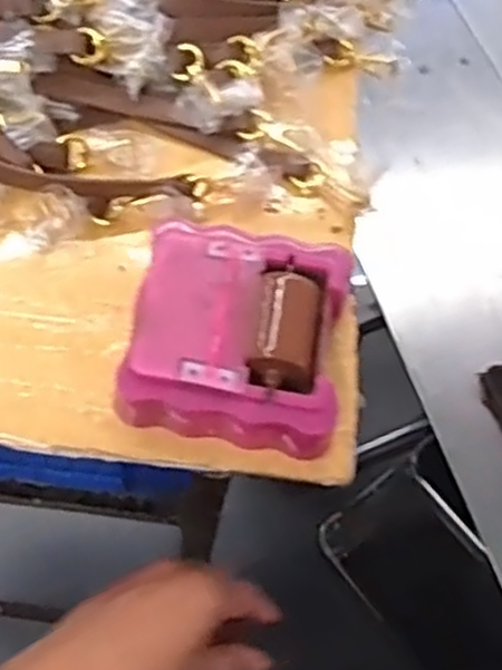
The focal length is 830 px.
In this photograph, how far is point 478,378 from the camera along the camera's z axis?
27.16 inches

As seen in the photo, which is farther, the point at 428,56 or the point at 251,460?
the point at 428,56

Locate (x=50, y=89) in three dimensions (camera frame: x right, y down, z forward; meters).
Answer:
(-0.123, -0.152, 0.493)

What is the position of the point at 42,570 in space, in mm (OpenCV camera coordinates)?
(-355, 400, 1398)

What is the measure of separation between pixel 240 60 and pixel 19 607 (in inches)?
43.85

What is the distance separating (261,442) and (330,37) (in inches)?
10.72

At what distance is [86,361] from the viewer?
43.4 centimetres

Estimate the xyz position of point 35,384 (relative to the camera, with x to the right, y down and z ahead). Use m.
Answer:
(-0.113, 0.026, 0.425)

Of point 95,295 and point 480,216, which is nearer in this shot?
point 95,295

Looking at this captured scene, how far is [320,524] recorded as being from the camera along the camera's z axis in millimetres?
1455

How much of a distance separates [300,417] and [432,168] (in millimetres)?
459

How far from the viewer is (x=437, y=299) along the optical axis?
0.717 meters

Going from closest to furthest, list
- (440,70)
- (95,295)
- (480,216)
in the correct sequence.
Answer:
(95,295), (480,216), (440,70)

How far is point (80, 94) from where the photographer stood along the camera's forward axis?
497 millimetres

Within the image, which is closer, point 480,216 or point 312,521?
point 480,216

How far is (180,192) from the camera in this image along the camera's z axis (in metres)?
0.471

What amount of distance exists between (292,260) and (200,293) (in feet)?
0.181

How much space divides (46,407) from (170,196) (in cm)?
13.9

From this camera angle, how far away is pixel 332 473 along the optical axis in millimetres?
425

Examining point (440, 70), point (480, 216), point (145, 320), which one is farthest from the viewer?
point (440, 70)

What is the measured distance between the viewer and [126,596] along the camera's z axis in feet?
1.385

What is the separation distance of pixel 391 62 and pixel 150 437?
0.967ft

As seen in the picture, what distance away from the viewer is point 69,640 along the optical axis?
1.340 feet
